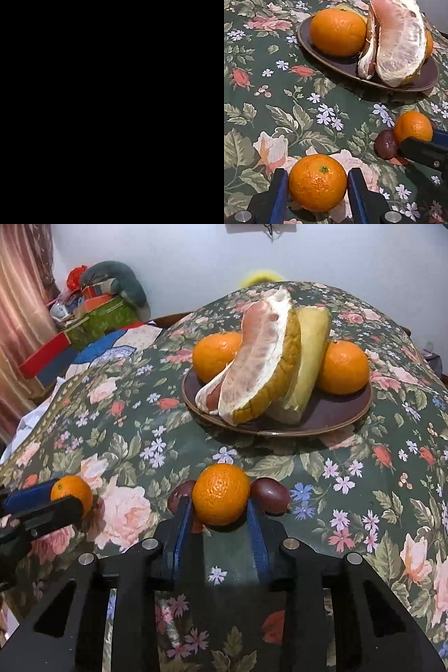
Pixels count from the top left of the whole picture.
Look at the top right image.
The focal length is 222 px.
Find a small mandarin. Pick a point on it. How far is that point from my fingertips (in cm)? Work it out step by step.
Where the fingertips would meet: at (318, 176), depth ≈ 13.1 cm
Small mandarin: at (317, 183), depth ≈ 11.1 cm
Forward = object depth - fingertip depth = 11.1 - 13.1 = -2.0 cm
Right of the fingertips ≈ -0.1 cm
Down from the fingertips ≈ -0.2 cm
Distance = √(forward² + right² + down²) = √((-2.0)² + (-0.1)² + (-0.2)²) = 2.0 cm
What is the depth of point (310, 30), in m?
0.241
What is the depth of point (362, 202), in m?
0.094
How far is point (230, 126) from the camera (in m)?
0.154
